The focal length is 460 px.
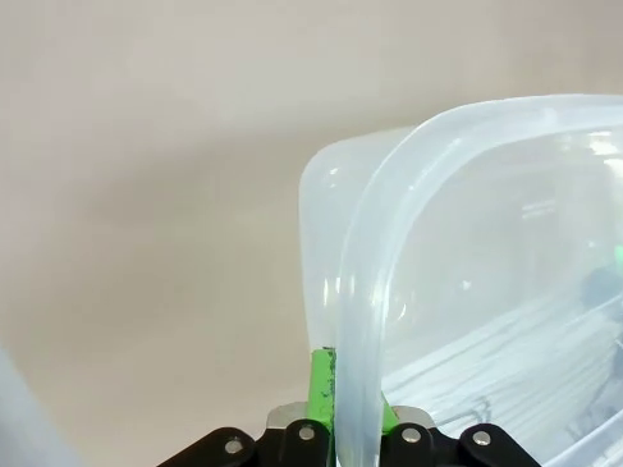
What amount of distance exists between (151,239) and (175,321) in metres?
0.075

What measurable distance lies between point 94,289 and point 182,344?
9.1 cm

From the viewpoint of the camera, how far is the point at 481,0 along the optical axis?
1.308 ft

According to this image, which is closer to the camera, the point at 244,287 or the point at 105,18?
the point at 105,18

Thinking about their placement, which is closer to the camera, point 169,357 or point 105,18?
point 105,18

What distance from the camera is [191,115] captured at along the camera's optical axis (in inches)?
13.69

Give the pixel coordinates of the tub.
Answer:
(509,275)

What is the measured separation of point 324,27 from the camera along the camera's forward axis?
36.2cm

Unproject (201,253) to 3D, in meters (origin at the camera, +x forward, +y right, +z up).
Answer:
(0.377, -0.091, -0.016)

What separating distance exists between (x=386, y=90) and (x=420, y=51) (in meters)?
0.051

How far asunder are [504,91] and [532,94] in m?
0.041

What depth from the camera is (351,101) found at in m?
0.385

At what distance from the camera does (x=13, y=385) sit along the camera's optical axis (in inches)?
45.05

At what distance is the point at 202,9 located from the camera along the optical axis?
33.0cm

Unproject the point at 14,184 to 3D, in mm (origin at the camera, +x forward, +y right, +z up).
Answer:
(314, -234, 42)

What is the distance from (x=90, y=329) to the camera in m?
0.360

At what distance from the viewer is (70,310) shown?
351 mm

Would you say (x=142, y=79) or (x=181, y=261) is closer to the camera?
(x=142, y=79)
